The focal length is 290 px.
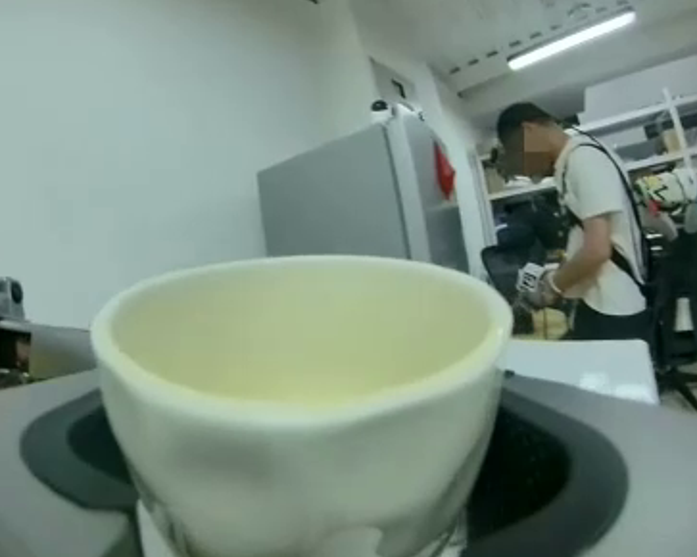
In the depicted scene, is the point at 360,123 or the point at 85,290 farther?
the point at 360,123

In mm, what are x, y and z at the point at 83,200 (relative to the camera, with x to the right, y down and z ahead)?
(-756, -198, 608)

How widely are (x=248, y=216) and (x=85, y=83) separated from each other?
73.8cm

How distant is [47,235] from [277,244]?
697 mm

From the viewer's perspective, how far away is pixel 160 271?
30.95 inches

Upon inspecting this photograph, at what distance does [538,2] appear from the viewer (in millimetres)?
1538

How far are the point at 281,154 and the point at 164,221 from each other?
57.2 cm

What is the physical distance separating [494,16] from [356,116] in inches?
73.56

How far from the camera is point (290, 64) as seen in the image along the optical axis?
116.1 cm

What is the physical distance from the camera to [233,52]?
36.87 inches

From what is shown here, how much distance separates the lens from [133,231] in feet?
2.374

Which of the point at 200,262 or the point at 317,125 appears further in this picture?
the point at 317,125

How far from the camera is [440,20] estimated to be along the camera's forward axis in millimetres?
1775

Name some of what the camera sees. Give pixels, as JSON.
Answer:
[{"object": "cup", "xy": [306, 411]}]

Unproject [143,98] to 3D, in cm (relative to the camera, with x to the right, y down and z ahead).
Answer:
(-68.1, -58.7, 70.3)

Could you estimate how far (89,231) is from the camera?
628 mm

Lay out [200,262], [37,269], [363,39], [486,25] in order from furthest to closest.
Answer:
[486,25]
[363,39]
[200,262]
[37,269]

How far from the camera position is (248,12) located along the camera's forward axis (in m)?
0.974
